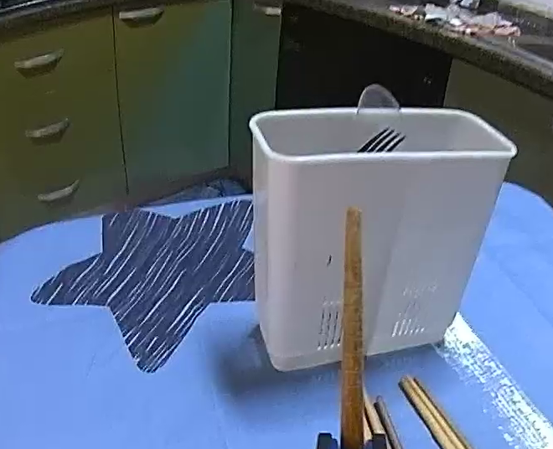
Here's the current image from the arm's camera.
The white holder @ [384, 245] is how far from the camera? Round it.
Approximately 29 cm.
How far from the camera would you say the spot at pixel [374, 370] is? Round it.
The spot at pixel [374, 370] sits about 34 cm away.
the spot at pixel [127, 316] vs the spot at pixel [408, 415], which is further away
I'd go with the spot at pixel [127, 316].
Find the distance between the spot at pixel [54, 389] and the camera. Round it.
It's roughly 32 cm from the lens.
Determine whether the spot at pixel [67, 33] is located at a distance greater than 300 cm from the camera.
nope
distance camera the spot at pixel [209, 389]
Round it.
That's 32 cm.
